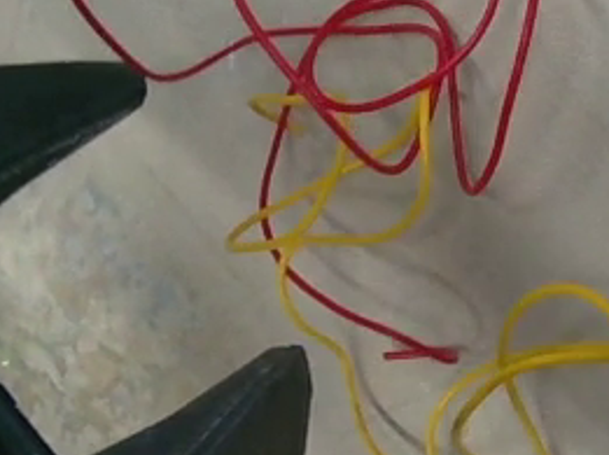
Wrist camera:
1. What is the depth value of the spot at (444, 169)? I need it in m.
0.205 m
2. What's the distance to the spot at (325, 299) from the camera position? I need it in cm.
22.9 cm
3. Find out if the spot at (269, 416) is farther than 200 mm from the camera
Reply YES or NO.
NO
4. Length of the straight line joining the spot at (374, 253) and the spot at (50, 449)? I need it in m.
0.146 m
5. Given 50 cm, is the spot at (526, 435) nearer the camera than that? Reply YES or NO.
YES
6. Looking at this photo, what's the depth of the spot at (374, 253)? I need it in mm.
219 mm
